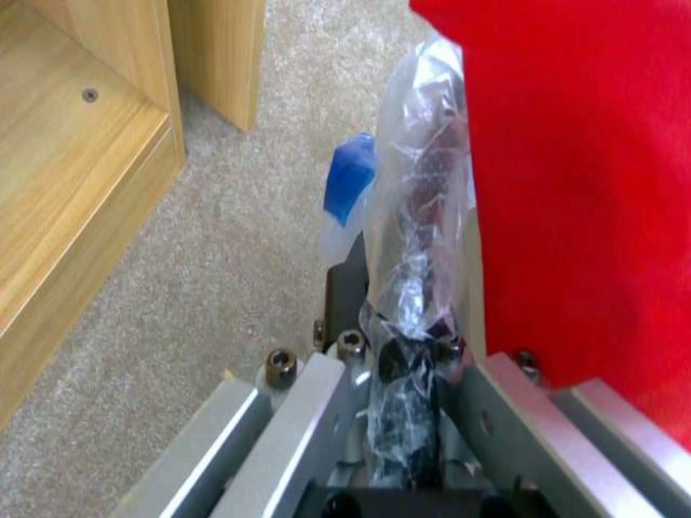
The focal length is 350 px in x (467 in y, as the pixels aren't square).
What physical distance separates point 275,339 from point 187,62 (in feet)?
1.004

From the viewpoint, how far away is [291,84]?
0.637 m

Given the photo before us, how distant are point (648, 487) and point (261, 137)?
555 mm

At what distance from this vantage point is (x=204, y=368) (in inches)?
16.49

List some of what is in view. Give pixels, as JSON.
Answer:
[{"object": "long red wrapper", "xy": [576, 180]}]

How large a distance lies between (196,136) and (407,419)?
0.491 meters

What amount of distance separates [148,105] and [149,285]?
15.7 centimetres

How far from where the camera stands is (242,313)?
464mm

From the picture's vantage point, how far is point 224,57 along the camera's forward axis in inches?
17.62

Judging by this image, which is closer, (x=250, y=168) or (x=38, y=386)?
(x=38, y=386)

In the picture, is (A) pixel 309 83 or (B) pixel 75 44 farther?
(A) pixel 309 83

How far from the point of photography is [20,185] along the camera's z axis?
12.83 inches

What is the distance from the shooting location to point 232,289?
1.527 ft

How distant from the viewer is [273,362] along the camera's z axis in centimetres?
9.9

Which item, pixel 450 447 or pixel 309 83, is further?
pixel 309 83

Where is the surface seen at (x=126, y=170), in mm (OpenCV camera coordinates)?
(-227, -70, 365)

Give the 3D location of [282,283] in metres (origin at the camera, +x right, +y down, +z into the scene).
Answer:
(-0.088, 0.026, 0.505)

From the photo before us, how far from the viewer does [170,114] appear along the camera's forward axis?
15.78 inches
